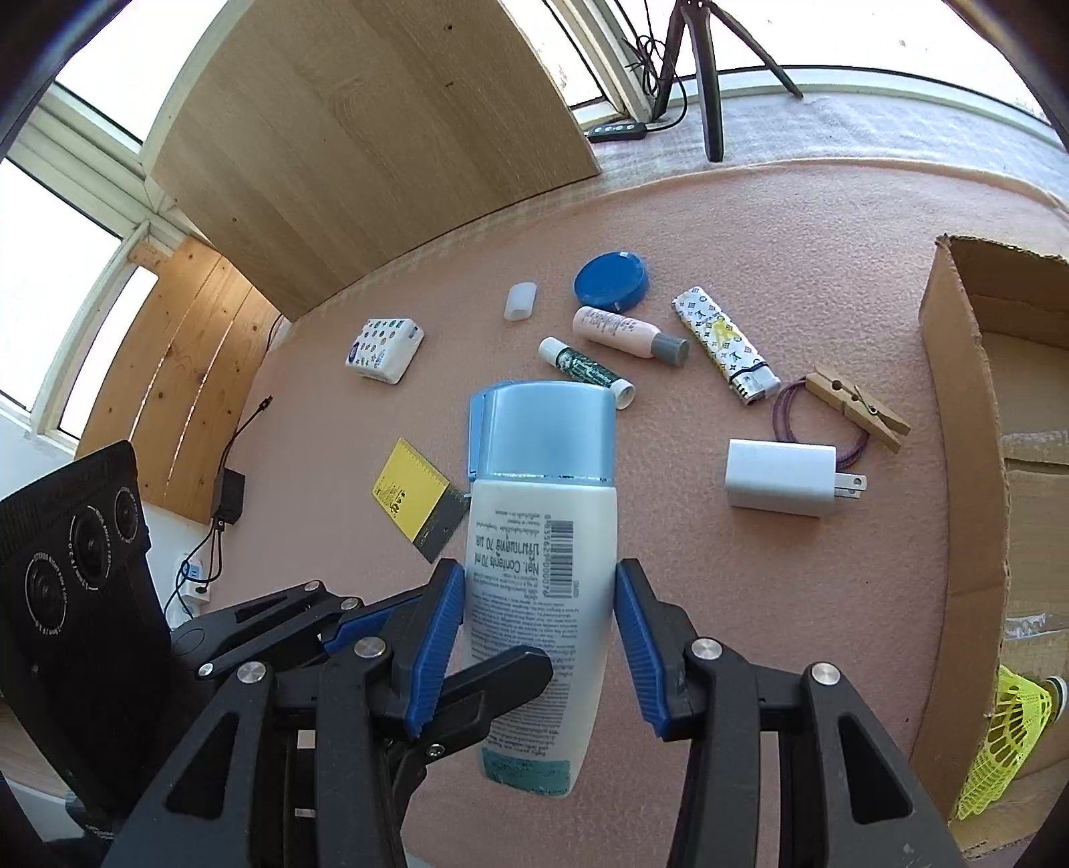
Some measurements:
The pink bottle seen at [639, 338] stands 2.0 cm high.
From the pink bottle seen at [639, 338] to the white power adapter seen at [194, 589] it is 64.5 cm.
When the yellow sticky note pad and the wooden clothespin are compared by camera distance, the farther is the yellow sticky note pad.
